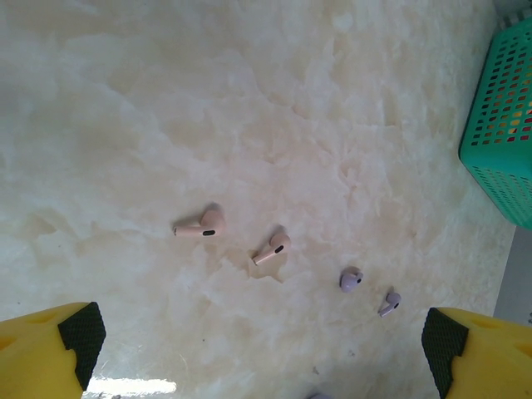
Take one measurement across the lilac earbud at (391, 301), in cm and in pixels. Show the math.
Real size ≈ 2.8 cm
Edge pixels: (385, 315), (396, 293)
Size in the image = √((396 − 385)² + (315 − 293)²) = 25 px
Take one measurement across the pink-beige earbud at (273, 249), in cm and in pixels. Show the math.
Real size ≈ 2.8 cm
Edge pixels: (260, 263), (287, 236)
Size in the image = √((287 − 260)² + (263 − 236)²) = 38 px
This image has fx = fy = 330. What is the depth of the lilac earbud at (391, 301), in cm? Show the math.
Depth = focal length × real size ÷ size in the image = 330 × 2.8 ÷ 25 = 37.0 cm
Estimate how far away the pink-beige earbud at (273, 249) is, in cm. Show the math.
Depth = focal length × real size ÷ size in the image = 330 × 2.8 ÷ 38 = 24.3 cm
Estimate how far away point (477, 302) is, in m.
0.548
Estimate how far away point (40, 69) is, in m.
0.149
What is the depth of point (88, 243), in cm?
17.1
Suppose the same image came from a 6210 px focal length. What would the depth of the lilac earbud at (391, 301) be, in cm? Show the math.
Depth = focal length × real size ÷ size in the image = 6210 × 2.8 ÷ 25 = 695.5 cm
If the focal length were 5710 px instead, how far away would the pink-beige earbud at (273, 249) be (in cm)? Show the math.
Depth = focal length × real size ÷ size in the image = 5710 × 2.8 ÷ 38 = 420.7 cm
